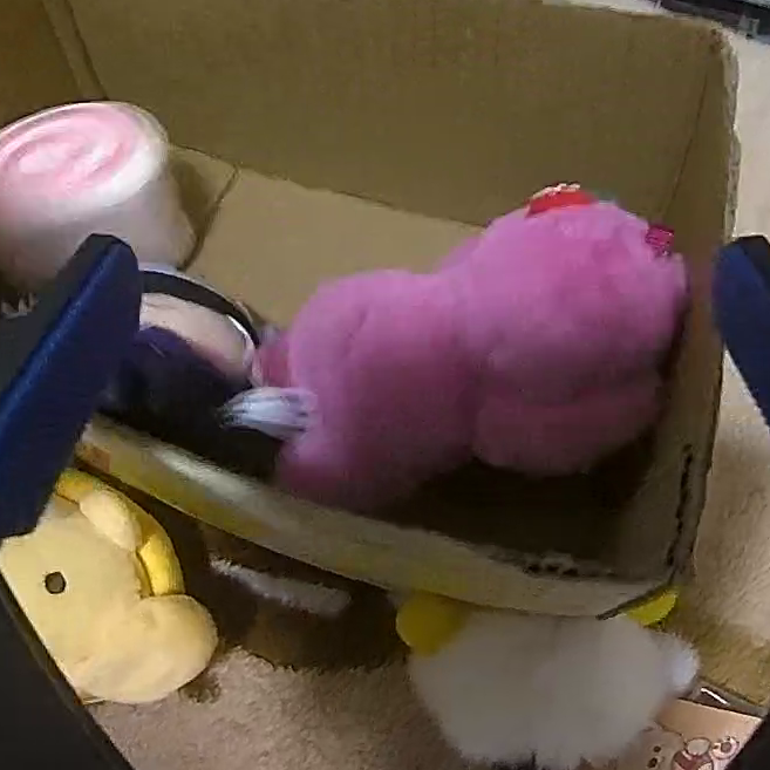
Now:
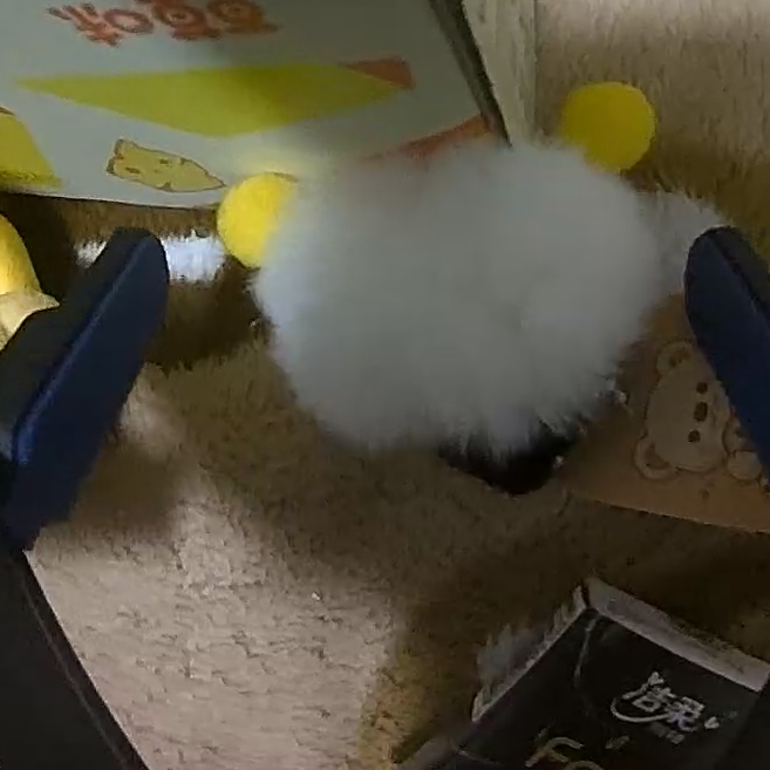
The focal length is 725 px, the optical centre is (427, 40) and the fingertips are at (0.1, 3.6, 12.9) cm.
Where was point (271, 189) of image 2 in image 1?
[435, 608]
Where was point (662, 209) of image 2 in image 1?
[668, 645]
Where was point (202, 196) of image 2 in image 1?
[356, 577]
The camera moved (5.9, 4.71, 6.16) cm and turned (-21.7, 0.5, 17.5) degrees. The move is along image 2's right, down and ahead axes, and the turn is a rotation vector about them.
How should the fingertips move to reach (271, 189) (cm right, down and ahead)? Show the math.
Same point in image 1: (435, 608)
Lens distortion: too large to triangulate
Depth by eye ≈ 11.2 cm
Right of the camera = (x - centre x) * depth / focal length = (271 - 427) * 11.2 / 725 = -2.4 cm
Down from the camera = (y - centre y) * depth / focal length = (189 - 40) * 11.2 / 725 = 2.3 cm
From the fingertips = (right, down, depth) - fingertips = (-2.4, 2.3, 11.2) - (0.1, 3.6, 12.9) = (-2.5, -1.3, -1.7) cm
Between the fingers? maybe
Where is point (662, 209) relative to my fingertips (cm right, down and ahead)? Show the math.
Same point in image 1: (668, 645)
Lens distortion: too large to triangulate
Depth by eye ≈ 12.9 cm
Right of the camera ≈ 4.4 cm
Down from the camera ≈ 3.2 cm
From the fingertips = (right, down, depth) - fingertips = (4.4, 3.2, 12.9) - (0.1, 3.6, 12.9) = (4.3, -0.4, 0.0) cm
Between the fingers? maybe
